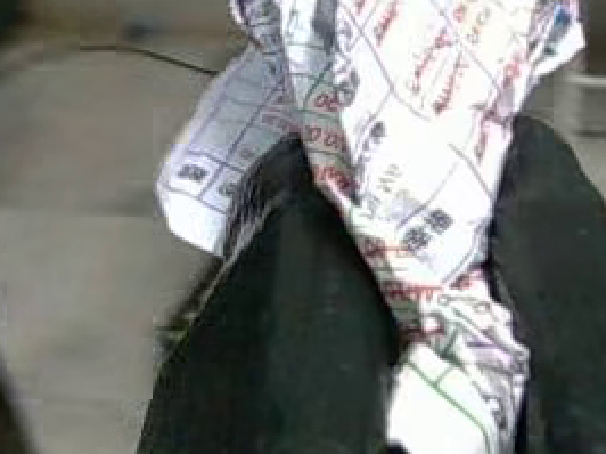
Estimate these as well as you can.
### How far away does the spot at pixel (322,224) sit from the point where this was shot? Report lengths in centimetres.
6.5 centimetres

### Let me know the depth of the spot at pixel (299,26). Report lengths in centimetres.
7.0 centimetres

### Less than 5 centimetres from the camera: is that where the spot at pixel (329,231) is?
no

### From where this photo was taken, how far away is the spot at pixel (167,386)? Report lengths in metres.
0.064 metres

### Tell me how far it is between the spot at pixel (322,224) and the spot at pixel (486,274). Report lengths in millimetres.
12 millimetres

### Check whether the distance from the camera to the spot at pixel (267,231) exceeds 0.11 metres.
no

